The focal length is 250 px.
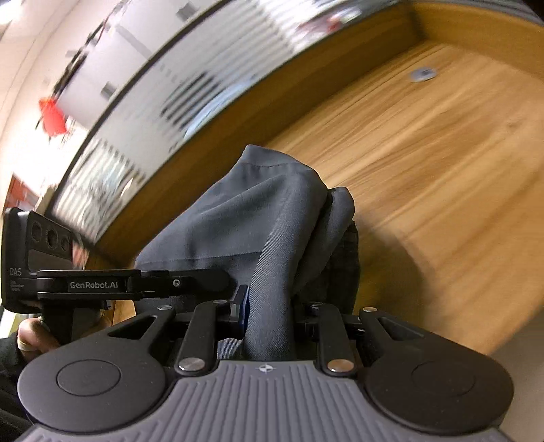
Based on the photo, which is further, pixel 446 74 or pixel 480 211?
pixel 446 74

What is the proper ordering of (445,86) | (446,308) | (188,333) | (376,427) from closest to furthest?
(376,427) → (188,333) → (446,308) → (445,86)

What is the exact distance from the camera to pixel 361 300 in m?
0.253

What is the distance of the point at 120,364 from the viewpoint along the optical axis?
0.166 ft

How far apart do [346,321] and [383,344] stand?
0.022m

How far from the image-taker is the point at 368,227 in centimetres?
29.6

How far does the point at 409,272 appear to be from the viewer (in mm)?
233

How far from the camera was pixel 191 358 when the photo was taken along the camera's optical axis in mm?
59

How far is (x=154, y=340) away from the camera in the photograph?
6.5 cm

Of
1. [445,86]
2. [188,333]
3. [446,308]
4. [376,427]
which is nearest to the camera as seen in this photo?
[376,427]

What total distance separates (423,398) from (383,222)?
0.273 metres

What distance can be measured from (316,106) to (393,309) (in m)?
0.457

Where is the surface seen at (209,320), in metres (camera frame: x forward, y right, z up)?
(0.083, -0.019, -0.030)

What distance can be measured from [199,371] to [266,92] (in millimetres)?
540

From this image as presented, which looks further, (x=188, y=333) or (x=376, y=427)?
(x=188, y=333)

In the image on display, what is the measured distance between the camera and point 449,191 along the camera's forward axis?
0.241 metres

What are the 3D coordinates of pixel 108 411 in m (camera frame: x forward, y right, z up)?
(0.035, -0.032, -0.037)

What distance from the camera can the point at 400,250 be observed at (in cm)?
25.2

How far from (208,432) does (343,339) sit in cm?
4.7

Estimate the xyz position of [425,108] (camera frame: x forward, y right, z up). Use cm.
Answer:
(31.9, 26.5, 20.8)

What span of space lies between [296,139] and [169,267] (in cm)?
40.7

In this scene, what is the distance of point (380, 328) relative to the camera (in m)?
0.071

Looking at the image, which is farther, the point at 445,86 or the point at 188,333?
the point at 445,86
